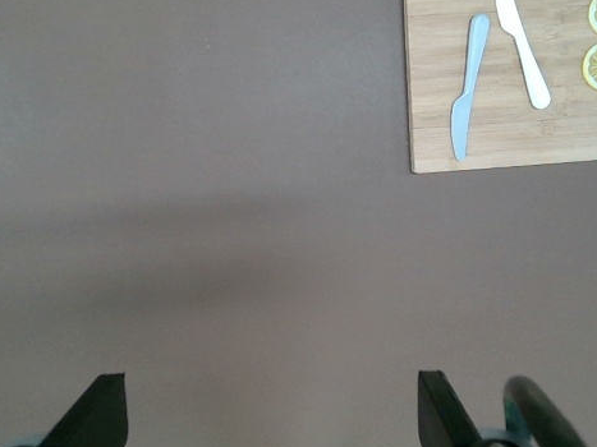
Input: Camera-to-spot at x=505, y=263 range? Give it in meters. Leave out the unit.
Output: 0.636
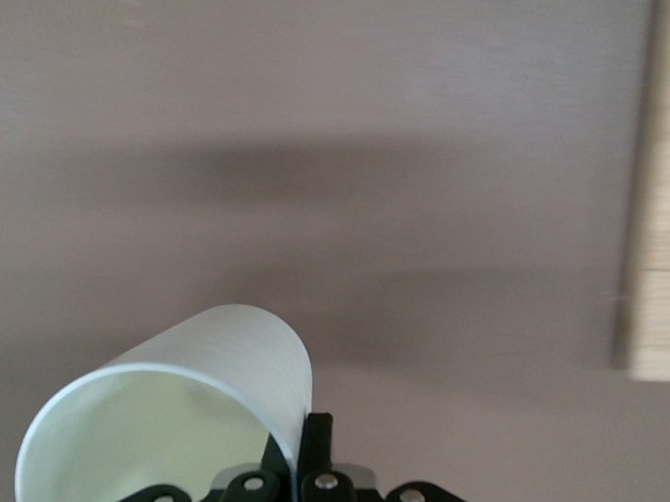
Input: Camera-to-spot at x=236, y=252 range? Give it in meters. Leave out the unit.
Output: 0.263
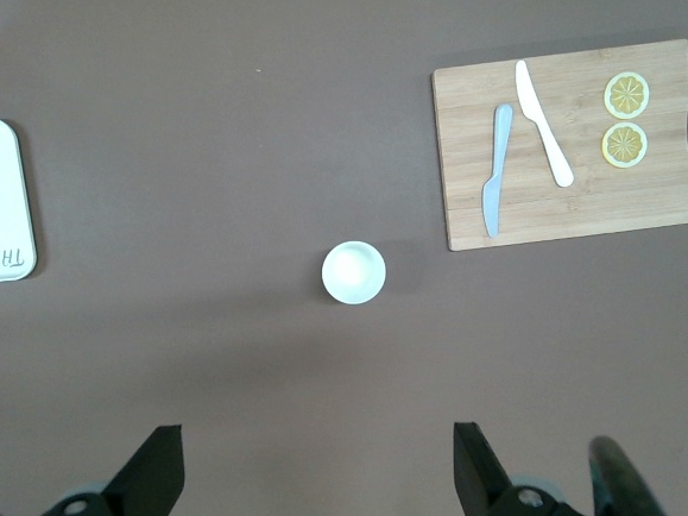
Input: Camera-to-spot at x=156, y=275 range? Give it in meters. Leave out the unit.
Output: 0.641
